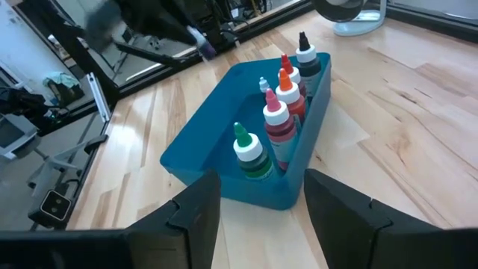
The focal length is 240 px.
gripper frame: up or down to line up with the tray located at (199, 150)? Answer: down
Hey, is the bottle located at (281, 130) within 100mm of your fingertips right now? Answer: No
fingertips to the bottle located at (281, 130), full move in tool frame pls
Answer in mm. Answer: 35 right, 34 down and 163 forward
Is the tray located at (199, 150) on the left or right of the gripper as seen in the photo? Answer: left
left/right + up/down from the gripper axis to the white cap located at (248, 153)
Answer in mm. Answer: 3 left and 45 down
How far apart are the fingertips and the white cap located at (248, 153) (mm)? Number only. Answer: 133
